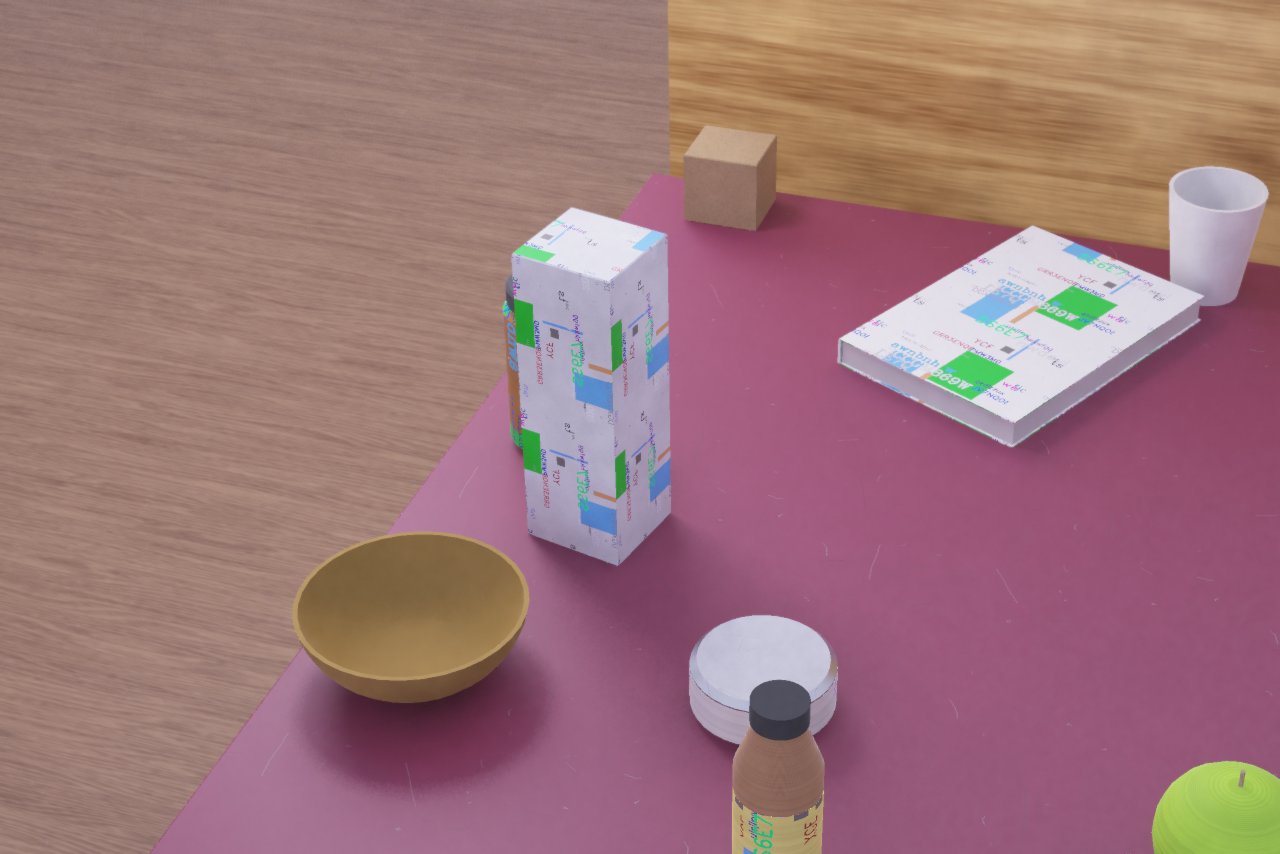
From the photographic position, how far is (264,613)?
245.3cm

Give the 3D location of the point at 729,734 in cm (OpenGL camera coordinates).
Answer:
(5.1, -17.4, -123.2)

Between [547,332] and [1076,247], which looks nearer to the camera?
[547,332]

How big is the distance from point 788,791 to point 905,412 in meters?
0.500

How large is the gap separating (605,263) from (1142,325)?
478 mm

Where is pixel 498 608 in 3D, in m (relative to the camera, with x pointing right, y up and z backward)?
(-0.085, -0.110, -1.314)

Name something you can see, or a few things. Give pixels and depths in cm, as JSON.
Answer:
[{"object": "bowl", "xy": [411, 615], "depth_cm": 133.3}, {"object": "book", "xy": [1020, 334], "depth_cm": 155.8}]

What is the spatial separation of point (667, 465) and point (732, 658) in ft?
0.618

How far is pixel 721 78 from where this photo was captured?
1835 mm

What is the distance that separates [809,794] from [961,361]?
0.530 metres

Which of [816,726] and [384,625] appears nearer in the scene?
[816,726]

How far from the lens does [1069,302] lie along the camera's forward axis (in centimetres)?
159.3

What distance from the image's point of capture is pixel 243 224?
10.517ft

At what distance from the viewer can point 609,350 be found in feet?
4.224

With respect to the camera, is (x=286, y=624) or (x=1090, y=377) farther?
(x=286, y=624)

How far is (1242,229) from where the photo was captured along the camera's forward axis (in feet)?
5.189

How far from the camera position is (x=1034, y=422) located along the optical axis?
1.489 meters

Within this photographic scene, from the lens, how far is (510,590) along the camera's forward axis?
1.308 m
